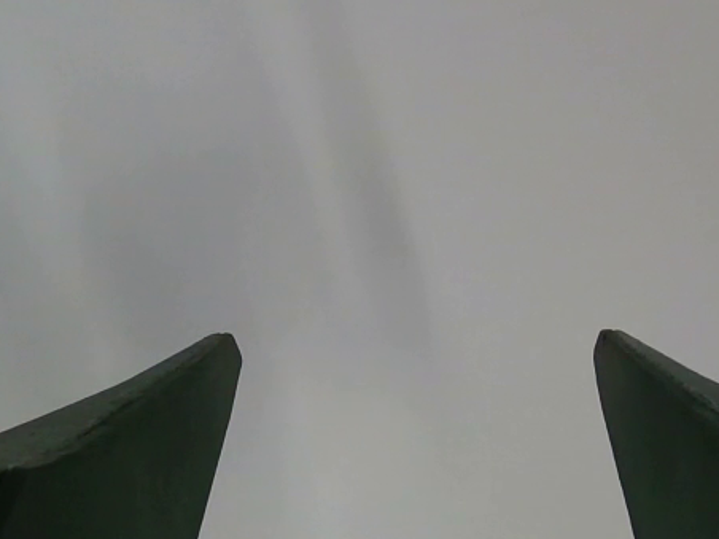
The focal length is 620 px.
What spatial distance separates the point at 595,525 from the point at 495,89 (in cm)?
23.7

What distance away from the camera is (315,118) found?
32.1 cm

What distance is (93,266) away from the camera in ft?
0.999

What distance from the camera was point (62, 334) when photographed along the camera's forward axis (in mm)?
301

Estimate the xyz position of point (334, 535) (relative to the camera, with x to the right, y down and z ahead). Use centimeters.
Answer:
(-1.2, 12.9, 30.5)

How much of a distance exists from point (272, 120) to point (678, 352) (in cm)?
24.9

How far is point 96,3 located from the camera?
316 millimetres

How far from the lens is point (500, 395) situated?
31.7 centimetres

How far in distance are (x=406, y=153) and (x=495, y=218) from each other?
58 millimetres

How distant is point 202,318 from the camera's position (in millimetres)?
307

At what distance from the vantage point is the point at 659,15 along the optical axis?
13.67 inches

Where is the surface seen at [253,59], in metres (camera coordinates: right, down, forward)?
(-0.052, -0.105, 0.321)

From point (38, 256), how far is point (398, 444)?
7.50 inches

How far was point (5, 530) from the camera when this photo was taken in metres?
0.072

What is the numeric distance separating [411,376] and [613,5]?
238mm

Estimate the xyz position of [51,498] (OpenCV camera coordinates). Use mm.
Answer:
(-38, 28, 80)

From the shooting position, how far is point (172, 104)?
315mm

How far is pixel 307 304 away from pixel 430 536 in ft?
0.429
